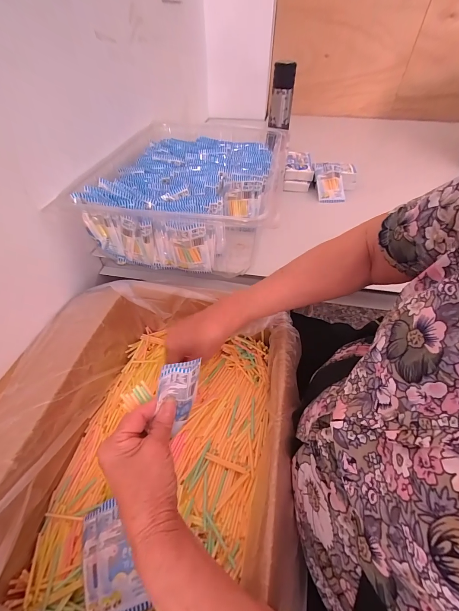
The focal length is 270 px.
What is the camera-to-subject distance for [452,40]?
1002 mm

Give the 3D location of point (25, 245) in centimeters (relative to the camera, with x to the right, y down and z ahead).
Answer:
(-38.2, -11.2, 50.9)

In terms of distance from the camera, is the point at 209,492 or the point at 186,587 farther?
the point at 209,492

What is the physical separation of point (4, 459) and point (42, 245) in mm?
381

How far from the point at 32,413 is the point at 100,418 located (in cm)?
12.9

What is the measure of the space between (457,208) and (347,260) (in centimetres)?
11.6

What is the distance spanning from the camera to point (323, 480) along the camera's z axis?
0.25 meters

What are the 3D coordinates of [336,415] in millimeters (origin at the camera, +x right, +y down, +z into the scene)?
(95, 97, 239)

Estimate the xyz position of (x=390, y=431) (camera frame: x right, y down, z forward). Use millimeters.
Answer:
(117, 92, 197)

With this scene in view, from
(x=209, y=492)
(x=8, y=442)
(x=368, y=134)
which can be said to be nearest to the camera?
(x=8, y=442)

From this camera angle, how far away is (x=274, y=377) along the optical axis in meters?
0.36

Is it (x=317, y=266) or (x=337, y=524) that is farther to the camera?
(x=317, y=266)

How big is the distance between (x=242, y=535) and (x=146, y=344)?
1.070 ft

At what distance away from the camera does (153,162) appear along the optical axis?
574 millimetres

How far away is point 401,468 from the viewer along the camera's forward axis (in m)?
0.18

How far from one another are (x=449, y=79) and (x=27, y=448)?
1.71 m

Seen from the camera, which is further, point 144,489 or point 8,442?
point 8,442

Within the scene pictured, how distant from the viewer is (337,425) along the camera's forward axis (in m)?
0.23

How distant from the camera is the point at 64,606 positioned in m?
0.30

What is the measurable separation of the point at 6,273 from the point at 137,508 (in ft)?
1.68

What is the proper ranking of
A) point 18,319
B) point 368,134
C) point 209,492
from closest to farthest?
1. point 209,492
2. point 18,319
3. point 368,134

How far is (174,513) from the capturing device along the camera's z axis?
0.768 ft

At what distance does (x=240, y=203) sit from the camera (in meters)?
0.57
